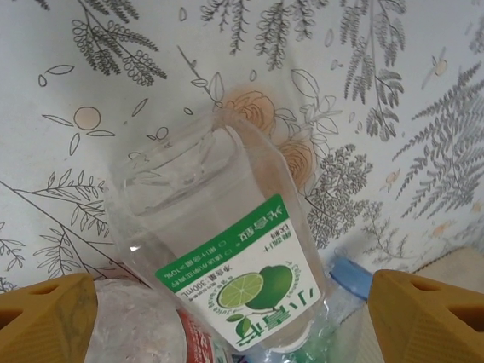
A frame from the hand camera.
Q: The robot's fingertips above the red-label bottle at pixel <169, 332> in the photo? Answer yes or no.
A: Yes
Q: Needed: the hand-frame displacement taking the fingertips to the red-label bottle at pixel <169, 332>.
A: Left by 0.9 inches, then down by 1.6 inches, then forward by 0.7 inches
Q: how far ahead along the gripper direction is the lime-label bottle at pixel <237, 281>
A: Approx. 1.3 inches
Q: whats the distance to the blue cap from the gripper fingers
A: Approx. 6.4 inches
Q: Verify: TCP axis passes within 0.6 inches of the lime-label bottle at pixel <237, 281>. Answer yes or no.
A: No
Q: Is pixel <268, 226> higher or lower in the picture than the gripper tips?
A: Higher
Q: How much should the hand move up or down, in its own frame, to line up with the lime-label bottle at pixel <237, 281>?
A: Down by 1.3 inches
